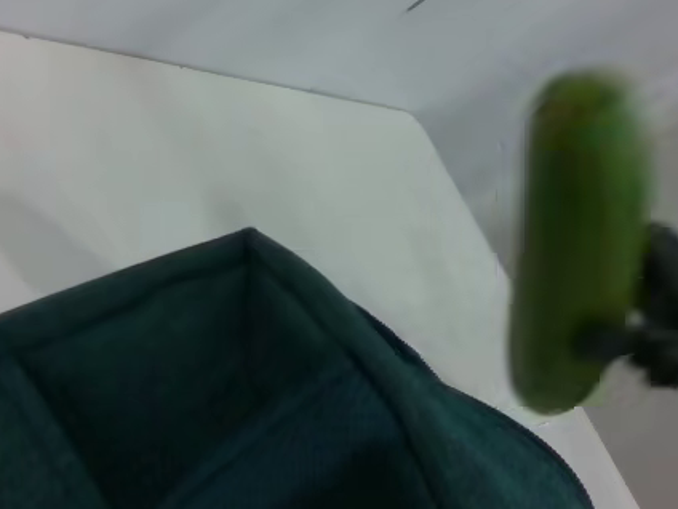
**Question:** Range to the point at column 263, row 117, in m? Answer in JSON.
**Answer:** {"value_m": 0.683}

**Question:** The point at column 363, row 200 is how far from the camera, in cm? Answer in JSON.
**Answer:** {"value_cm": 75.0}

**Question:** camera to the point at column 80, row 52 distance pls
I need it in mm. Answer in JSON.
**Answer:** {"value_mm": 540}

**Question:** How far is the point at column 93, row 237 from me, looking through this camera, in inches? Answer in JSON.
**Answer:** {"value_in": 18.4}

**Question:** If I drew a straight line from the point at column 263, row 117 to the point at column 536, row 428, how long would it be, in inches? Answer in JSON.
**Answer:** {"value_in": 13.2}

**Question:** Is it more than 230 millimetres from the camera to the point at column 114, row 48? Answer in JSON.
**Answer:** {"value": true}

